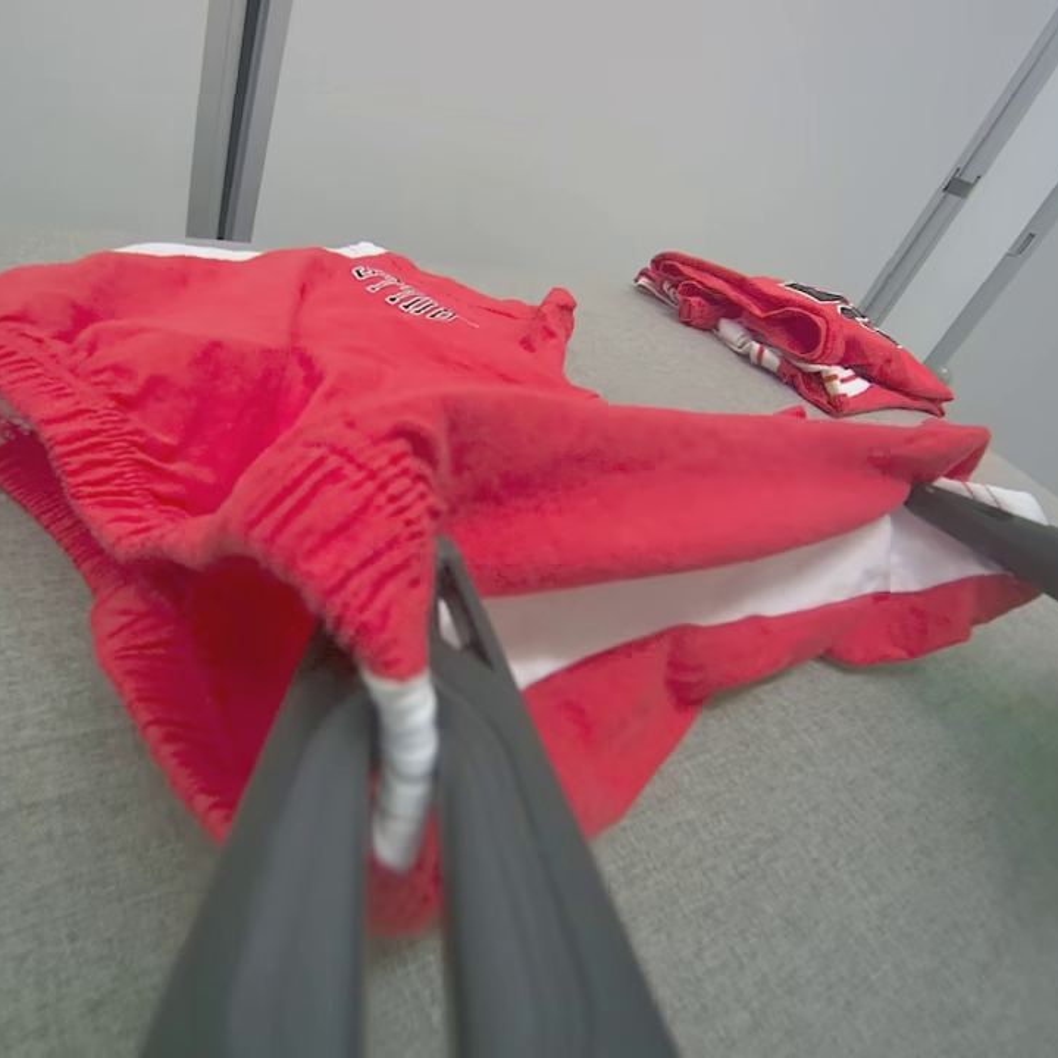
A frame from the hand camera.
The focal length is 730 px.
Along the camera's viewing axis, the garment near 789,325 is 45.6 cm out.
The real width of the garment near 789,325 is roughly 5.8 cm.
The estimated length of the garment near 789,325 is 20.9 cm.
